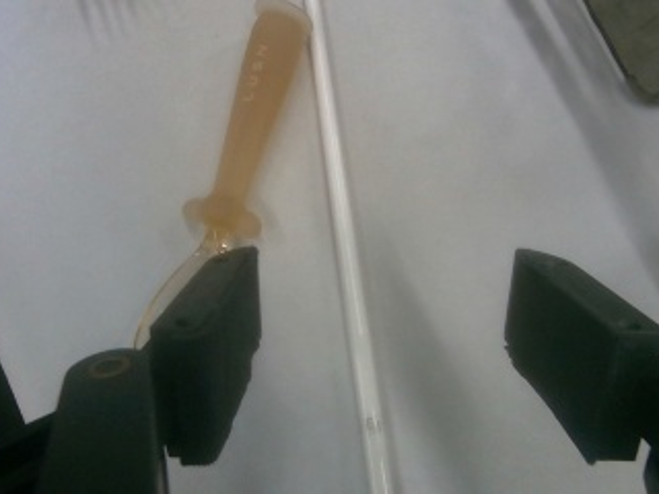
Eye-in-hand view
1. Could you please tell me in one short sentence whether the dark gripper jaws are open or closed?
The gripper jaws are open.
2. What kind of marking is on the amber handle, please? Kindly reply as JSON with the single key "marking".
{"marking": "letters"}
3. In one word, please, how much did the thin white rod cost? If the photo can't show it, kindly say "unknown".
Unknown
4. How much distance separates the camera from the amber spoon near (248, 114), in centimeters?
14.8
